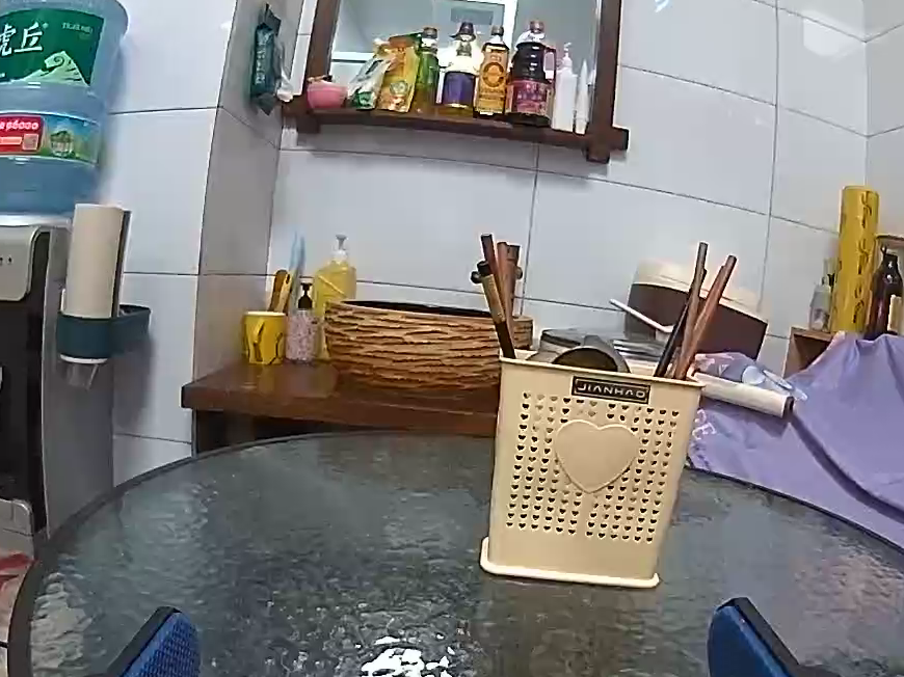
Which way the cream perforated utensil holder at <584, 471> moves to reach the basket at <415, 346>, left or right in the image: left.
The vertical direction in the picture that takes the basket at <415, 346> to the cream perforated utensil holder at <584, 471> is down.
Pushing the cream perforated utensil holder at <584, 471> to the basket at <415, 346> moves it, in depth from the camera, farther
